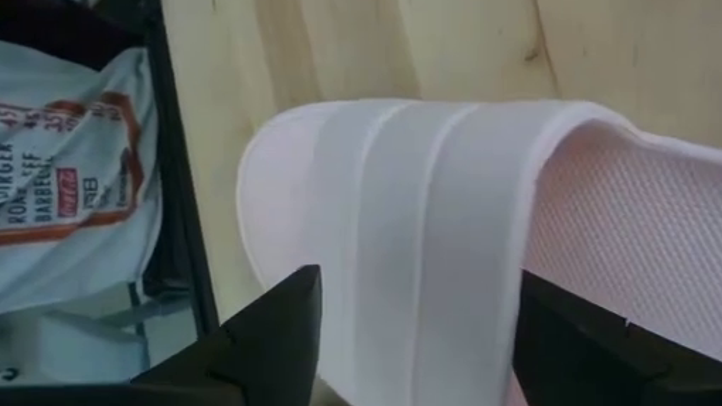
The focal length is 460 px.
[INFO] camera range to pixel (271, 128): 164 mm
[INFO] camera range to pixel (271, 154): 159 mm
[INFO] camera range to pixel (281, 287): 92 mm
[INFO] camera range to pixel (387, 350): 112 mm
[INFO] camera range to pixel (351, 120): 128 mm
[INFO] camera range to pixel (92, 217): 550 mm
